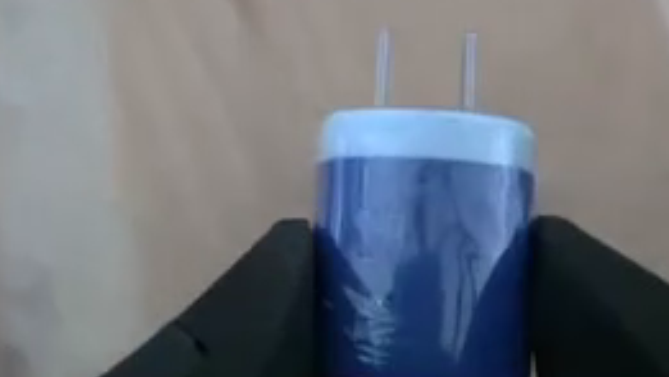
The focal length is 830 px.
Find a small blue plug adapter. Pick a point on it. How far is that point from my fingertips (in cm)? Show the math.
Where the fingertips would meet: pixel (416, 249), depth ≈ 11.0 cm
Small blue plug adapter: pixel (426, 250), depth ≈ 9.4 cm
Ahead = object depth - fingertip depth = 9.4 - 11.0 = -1.6 cm
Right of the fingertips ≈ 0.0 cm
Down from the fingertips ≈ -0.2 cm
Total distance = √(ahead² + right² + down²) = √((-1.6)² + 0.0² + (-0.2)²) = 1.6 cm
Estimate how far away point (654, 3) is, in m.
0.14
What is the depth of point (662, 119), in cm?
13.4
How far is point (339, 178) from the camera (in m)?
0.10
